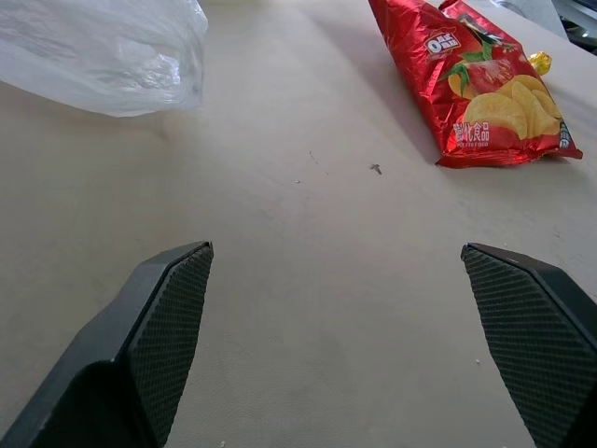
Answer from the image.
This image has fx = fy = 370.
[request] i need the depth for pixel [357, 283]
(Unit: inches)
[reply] 6.3
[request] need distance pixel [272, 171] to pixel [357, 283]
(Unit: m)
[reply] 0.074
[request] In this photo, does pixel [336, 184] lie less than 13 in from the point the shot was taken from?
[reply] Yes.
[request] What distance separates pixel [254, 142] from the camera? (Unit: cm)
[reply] 20.4
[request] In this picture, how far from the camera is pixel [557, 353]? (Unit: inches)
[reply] 2.6
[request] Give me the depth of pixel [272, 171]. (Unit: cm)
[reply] 19.4
